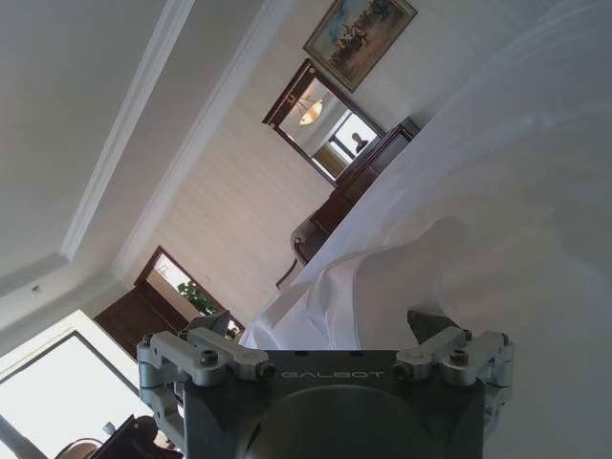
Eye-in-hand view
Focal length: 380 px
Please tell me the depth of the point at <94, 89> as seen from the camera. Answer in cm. 261.6 centimetres
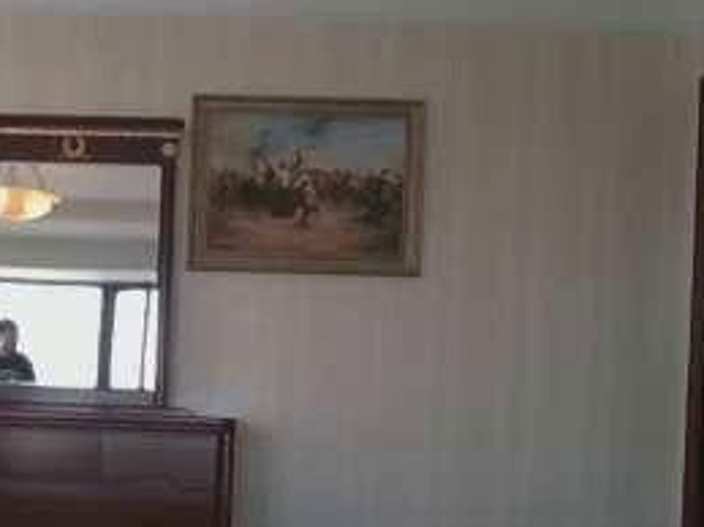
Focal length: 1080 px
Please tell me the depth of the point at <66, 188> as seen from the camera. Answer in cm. 362.4 centimetres
